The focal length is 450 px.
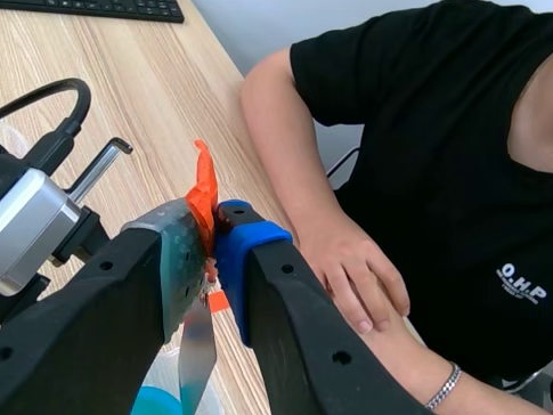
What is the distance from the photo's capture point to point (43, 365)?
61 mm

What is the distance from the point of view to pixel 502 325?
1.790 feet

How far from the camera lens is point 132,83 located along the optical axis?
605 millimetres

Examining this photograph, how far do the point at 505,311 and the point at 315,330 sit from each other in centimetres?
53.9

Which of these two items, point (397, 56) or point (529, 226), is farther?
point (397, 56)

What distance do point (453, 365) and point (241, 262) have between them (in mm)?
406

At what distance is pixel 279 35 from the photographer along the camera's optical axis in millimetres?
875

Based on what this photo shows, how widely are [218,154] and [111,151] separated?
1.034 ft

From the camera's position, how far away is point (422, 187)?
0.55m

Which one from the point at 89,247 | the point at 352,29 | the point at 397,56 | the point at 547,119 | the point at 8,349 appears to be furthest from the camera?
the point at 352,29

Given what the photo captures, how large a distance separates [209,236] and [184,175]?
16.85 inches

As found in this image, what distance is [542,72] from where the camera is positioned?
45.3 centimetres

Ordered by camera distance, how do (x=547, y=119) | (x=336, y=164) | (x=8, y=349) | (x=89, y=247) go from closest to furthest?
(x=8, y=349) < (x=89, y=247) < (x=547, y=119) < (x=336, y=164)

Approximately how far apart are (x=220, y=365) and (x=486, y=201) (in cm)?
33.8

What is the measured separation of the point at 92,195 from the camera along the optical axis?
47.0 centimetres

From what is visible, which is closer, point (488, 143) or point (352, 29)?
point (488, 143)

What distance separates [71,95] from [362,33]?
376mm

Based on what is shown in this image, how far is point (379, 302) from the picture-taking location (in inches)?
16.90

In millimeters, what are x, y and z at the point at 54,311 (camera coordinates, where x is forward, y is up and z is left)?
(70, -17, 36)

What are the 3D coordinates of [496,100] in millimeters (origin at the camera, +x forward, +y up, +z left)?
(489, 115, -237)

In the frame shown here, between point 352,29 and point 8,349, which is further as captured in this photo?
point 352,29

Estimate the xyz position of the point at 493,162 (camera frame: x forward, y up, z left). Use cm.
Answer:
(49.5, 4.9, -23.5)

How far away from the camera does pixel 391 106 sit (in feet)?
1.85
